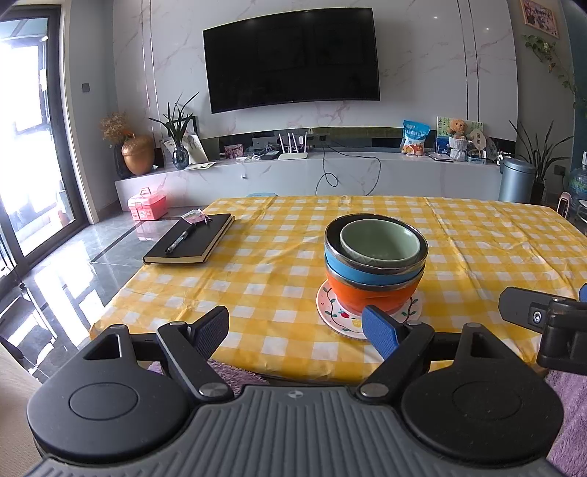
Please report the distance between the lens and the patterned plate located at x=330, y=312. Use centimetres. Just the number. 33.0
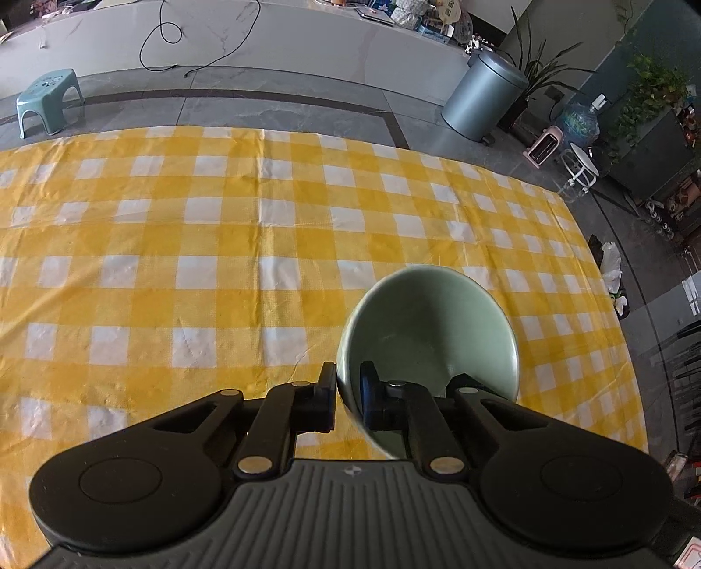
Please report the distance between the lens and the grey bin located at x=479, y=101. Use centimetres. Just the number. 107.2
